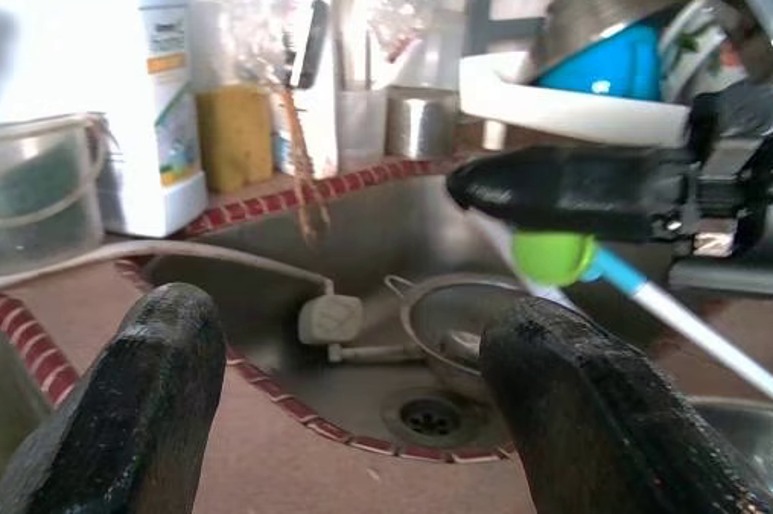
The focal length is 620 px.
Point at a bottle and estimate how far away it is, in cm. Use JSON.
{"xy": [151, 186], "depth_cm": 44.5}
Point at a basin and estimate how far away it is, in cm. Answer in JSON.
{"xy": [402, 228], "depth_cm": 65.8}
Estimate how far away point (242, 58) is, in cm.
50.8
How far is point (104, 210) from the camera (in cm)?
45.8
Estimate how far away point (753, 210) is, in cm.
20.0
